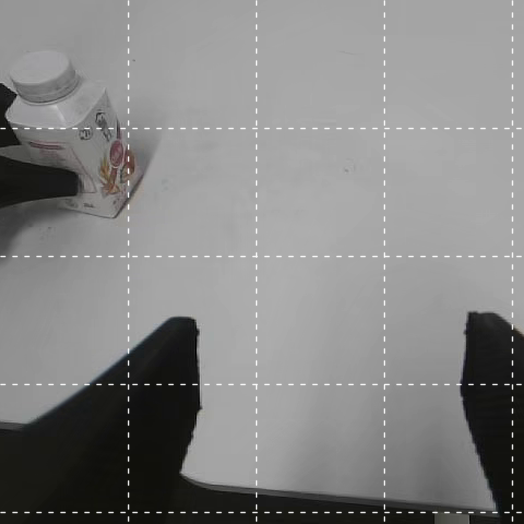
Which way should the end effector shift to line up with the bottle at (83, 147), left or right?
Left
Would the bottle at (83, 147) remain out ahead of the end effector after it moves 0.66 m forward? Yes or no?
No
